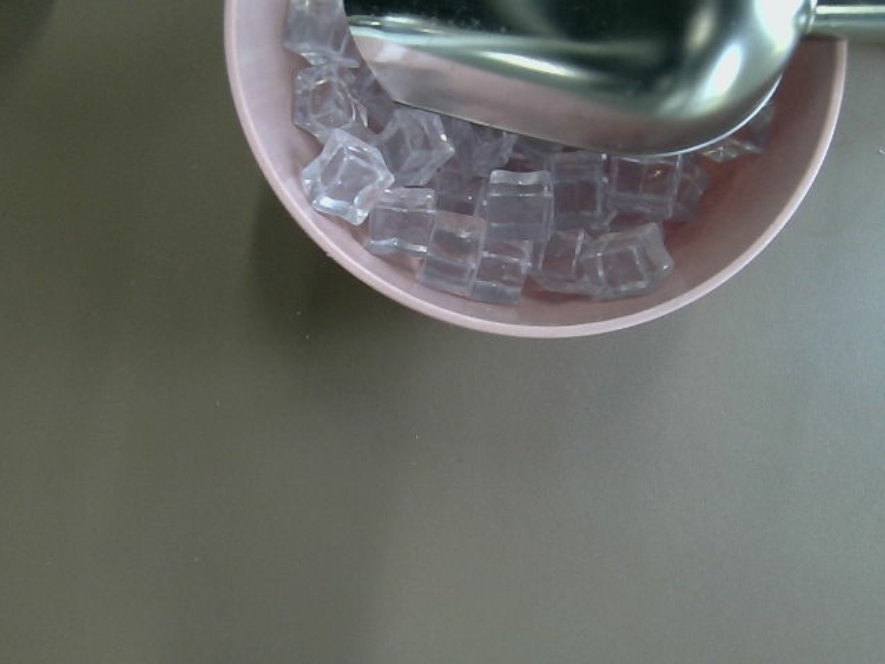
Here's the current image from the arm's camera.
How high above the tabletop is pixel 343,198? 6.9 cm
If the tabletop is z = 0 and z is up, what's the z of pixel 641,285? 6.8 cm
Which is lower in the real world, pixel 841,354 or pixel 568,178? pixel 841,354
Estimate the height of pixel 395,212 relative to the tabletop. 5.6 cm
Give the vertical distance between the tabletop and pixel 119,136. 0.0 cm
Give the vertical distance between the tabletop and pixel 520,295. 4.5 cm
